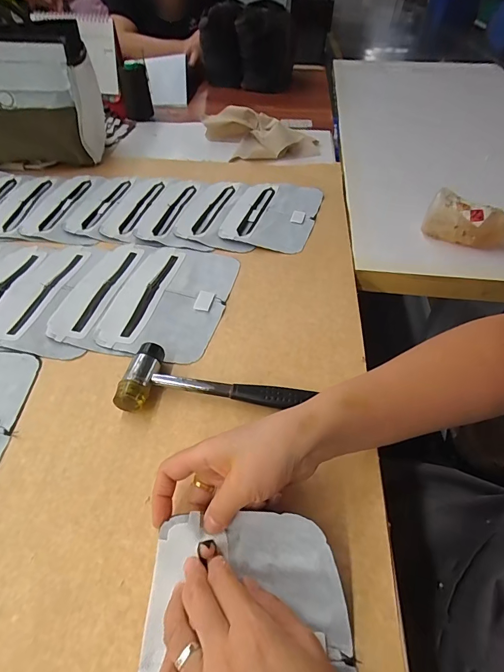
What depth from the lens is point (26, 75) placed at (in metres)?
0.588

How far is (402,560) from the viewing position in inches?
15.94

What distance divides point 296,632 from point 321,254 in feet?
1.412

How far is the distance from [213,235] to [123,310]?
0.182 metres

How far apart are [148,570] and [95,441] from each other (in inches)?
4.73

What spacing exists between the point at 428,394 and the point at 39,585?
31.0 centimetres

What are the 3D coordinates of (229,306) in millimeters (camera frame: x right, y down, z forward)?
(-27, -36, 464)

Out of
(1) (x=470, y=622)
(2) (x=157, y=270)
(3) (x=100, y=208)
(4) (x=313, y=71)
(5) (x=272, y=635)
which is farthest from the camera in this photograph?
(4) (x=313, y=71)

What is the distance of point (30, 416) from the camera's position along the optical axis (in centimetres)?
36.0

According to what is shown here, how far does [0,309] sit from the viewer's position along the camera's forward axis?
17.48 inches

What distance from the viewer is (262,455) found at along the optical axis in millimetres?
255

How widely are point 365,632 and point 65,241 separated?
0.560 metres

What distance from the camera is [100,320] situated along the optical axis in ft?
1.451

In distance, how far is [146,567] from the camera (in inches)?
10.91

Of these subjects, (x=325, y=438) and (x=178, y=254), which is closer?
(x=325, y=438)

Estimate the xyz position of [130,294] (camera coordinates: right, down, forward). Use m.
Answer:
(-0.152, -0.052, 0.474)

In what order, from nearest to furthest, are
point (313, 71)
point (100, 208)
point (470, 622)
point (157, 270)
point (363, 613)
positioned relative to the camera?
point (363, 613) < point (470, 622) < point (157, 270) < point (100, 208) < point (313, 71)

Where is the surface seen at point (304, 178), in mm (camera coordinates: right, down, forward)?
(97, -296, 713)

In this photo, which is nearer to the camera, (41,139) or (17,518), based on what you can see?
(17,518)

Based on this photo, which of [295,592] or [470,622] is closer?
[295,592]

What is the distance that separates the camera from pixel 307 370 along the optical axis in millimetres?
394

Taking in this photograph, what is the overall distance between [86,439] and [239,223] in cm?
37.6

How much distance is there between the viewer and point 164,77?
3.370 feet
